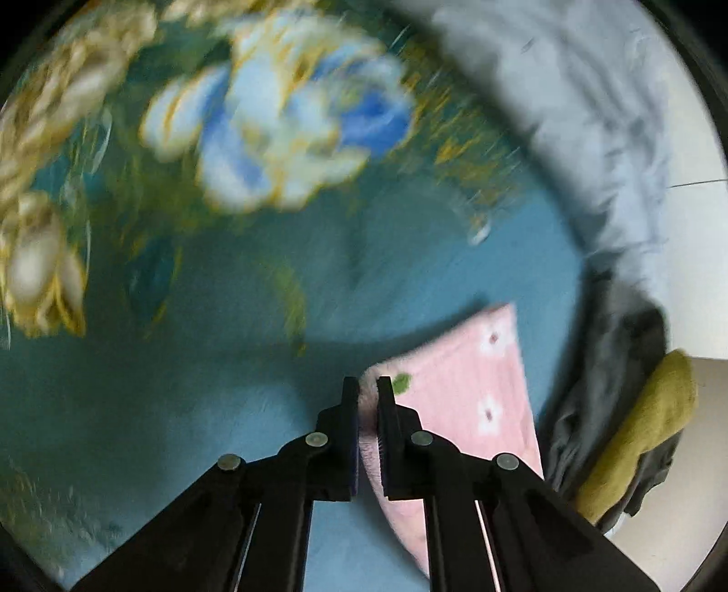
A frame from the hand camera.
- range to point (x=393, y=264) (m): 0.178
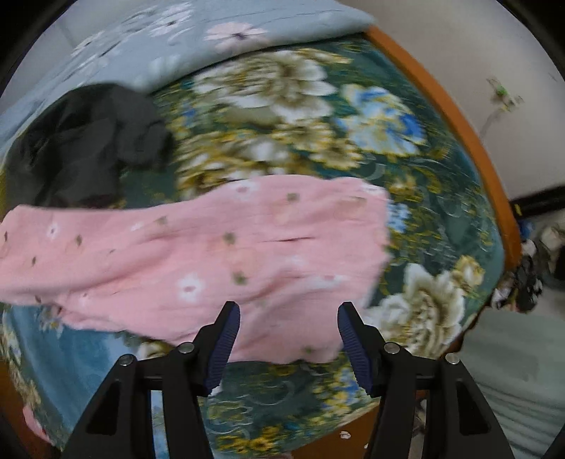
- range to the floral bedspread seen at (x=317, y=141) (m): 0.334
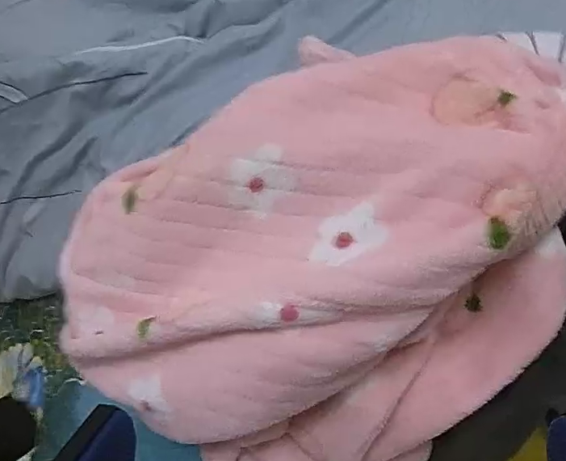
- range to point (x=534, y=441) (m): 0.307
